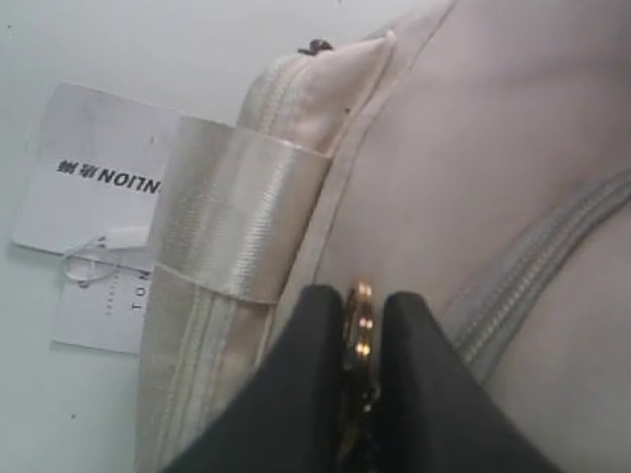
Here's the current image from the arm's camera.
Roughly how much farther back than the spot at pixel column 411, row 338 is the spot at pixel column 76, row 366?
20.8 centimetres
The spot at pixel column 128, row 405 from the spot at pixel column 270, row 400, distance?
24.0 centimetres
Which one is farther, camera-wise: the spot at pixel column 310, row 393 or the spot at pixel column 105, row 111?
the spot at pixel column 105, row 111
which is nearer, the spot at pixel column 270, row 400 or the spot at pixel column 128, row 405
the spot at pixel column 270, row 400
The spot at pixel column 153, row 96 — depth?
31.8 centimetres
